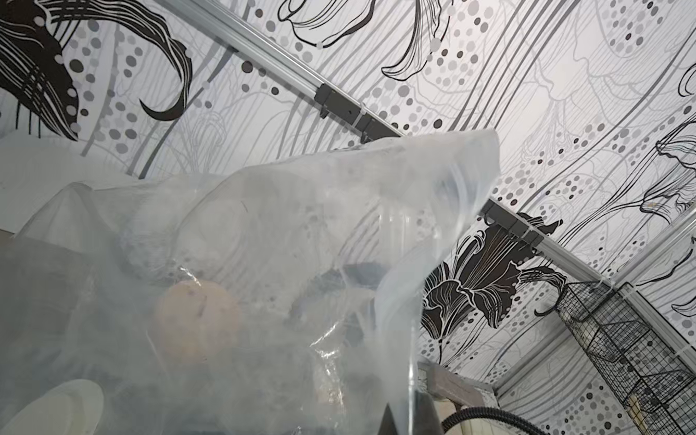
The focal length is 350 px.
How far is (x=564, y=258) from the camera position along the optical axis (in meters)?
0.726

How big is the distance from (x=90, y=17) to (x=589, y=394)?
1139 mm

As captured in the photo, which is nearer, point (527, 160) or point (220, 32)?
point (220, 32)

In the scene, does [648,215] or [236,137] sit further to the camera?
[648,215]

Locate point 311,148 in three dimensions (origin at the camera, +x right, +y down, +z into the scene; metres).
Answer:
(-0.055, -0.107, 0.596)

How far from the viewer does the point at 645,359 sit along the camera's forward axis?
0.679m

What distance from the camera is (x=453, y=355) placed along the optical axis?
903 millimetres

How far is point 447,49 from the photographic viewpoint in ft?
1.715

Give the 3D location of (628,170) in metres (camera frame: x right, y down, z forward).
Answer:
(0.594, -0.093, 0.660)

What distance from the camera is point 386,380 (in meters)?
0.095

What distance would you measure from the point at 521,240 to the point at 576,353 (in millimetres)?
369

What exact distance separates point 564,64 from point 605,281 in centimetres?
52.4

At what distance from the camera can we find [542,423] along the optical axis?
85.3cm

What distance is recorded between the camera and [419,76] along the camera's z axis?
0.542 metres

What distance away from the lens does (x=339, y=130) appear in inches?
22.92

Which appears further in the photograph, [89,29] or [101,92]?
[101,92]

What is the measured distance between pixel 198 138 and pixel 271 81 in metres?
0.140
